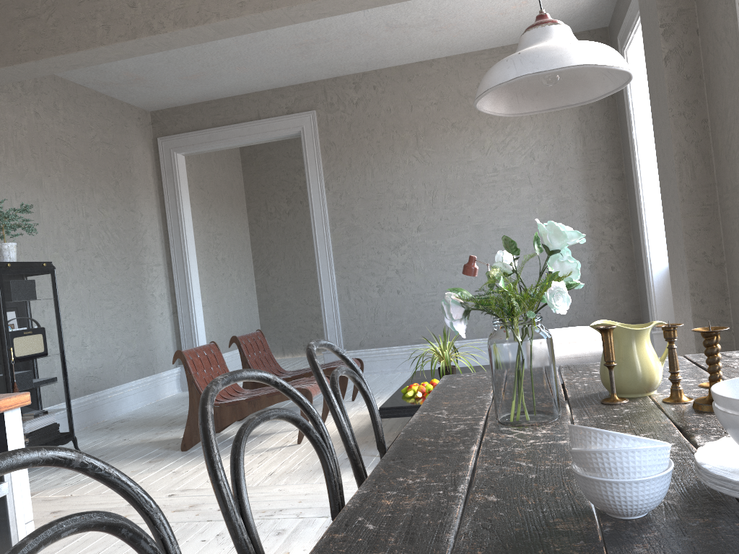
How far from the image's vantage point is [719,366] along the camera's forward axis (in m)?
1.25

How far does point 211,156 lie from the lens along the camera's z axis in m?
8.87

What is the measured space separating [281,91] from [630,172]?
3.84 m

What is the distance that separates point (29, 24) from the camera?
4.30 metres

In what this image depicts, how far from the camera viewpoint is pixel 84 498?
3641 mm

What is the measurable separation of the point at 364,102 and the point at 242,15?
10.0 ft

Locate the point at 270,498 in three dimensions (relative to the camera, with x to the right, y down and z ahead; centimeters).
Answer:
(-65, 113, 327)

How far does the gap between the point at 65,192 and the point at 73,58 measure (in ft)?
6.50

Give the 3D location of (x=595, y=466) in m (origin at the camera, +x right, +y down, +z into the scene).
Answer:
(0.24, 0.23, 0.77)

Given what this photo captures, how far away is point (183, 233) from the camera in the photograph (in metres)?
7.42

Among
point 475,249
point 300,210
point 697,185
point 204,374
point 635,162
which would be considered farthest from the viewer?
point 300,210

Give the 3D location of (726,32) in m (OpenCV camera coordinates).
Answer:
(1.56, -1.16, 3.03)

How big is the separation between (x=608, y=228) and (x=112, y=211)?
5089 millimetres

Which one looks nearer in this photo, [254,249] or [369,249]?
[369,249]

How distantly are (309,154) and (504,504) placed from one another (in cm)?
652

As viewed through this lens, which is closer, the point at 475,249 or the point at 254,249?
the point at 475,249

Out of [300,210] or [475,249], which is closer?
[475,249]

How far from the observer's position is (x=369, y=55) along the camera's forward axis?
21.3 ft

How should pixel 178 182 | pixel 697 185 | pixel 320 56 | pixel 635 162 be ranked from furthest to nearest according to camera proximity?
pixel 178 182 → pixel 320 56 → pixel 635 162 → pixel 697 185

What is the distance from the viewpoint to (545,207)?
6.60 meters

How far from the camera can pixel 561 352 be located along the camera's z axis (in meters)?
3.91

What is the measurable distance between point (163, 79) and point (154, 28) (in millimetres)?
2530

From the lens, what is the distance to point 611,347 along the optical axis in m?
1.39
